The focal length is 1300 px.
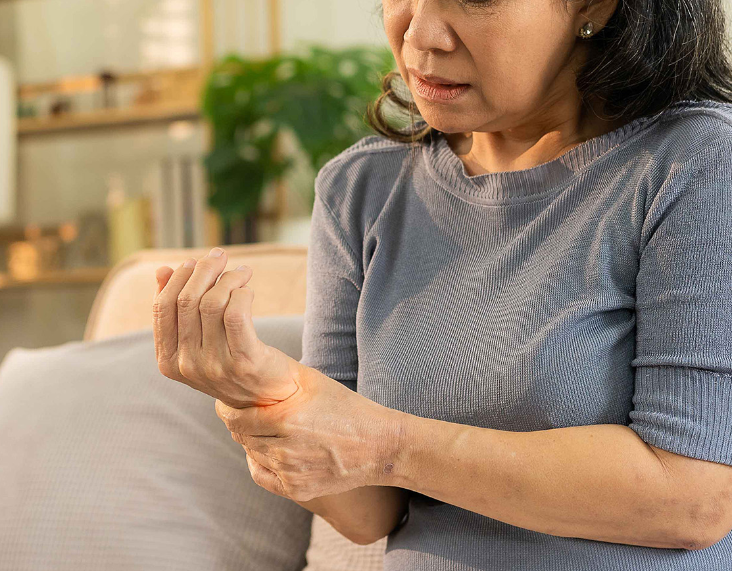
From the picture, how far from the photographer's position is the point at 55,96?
14.1 feet

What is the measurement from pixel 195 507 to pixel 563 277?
0.69 m

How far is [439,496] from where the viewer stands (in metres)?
0.94

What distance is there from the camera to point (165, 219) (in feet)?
12.8

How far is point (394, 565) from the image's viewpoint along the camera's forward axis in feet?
3.56

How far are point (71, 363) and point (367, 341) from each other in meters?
0.68

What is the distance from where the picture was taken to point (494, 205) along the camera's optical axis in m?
1.09

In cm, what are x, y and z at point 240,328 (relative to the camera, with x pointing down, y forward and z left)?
(3, 85, 8)

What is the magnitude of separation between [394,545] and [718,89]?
47cm

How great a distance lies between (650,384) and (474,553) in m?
0.20

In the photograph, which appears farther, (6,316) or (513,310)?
(6,316)

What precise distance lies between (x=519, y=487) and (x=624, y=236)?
213 millimetres

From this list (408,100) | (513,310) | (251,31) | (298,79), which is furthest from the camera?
(251,31)

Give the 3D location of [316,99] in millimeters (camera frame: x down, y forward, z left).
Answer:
(-472, 3313, 125)

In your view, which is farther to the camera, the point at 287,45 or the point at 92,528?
the point at 287,45

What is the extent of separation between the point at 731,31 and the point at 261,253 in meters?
0.87

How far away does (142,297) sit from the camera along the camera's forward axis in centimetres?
191

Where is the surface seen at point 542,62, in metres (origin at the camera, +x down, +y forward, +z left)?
(-0.18, 1.03, -0.14)

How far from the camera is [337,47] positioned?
149 inches

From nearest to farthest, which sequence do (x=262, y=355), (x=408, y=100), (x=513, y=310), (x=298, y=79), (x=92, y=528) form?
(x=262, y=355) → (x=513, y=310) → (x=408, y=100) → (x=92, y=528) → (x=298, y=79)

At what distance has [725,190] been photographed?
0.95 metres

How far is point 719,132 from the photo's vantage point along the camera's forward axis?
0.99 metres

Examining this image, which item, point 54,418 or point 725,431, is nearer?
point 725,431
